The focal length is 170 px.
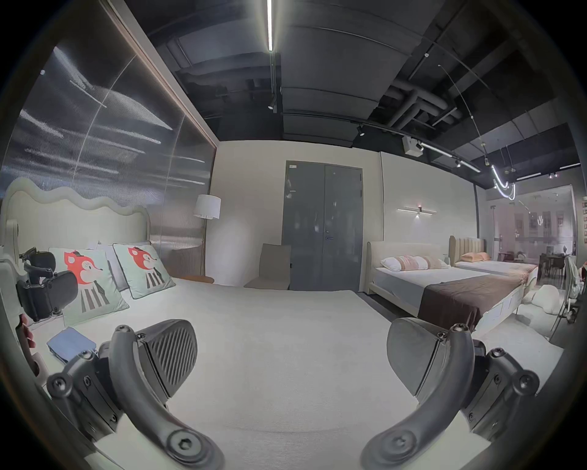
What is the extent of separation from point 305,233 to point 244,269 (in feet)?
3.988

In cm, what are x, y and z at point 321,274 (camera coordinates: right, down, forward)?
(49.7, 67.5, 296.8)

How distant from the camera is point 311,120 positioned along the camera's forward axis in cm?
234.9

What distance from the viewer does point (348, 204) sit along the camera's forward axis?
301.1cm

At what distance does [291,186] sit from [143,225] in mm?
2346

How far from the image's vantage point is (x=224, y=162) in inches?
114.92

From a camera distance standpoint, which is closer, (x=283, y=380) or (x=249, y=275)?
(x=283, y=380)

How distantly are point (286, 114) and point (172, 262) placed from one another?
2.643 meters

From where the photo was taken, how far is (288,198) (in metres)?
2.960

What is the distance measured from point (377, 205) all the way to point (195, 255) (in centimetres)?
332.9

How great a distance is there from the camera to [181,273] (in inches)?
82.25

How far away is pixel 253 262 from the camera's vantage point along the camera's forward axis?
287.6 centimetres

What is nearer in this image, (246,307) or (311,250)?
(246,307)

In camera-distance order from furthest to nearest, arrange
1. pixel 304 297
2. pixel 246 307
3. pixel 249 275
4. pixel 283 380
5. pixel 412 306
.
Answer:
pixel 249 275, pixel 412 306, pixel 304 297, pixel 246 307, pixel 283 380

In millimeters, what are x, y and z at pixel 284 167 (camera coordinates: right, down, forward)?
(-160, -1235, 2966)

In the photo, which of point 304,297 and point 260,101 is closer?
point 304,297

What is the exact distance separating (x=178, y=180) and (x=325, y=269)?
2.697 meters

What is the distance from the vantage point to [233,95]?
8.723 feet

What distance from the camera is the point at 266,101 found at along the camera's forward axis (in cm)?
290.6

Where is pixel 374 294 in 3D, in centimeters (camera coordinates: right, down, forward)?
(140.9, 100.4, 268.8)

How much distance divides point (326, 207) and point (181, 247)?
2.415m

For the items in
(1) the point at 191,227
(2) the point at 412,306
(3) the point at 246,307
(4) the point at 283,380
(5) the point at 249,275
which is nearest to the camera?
(4) the point at 283,380

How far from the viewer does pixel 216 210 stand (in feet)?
7.349
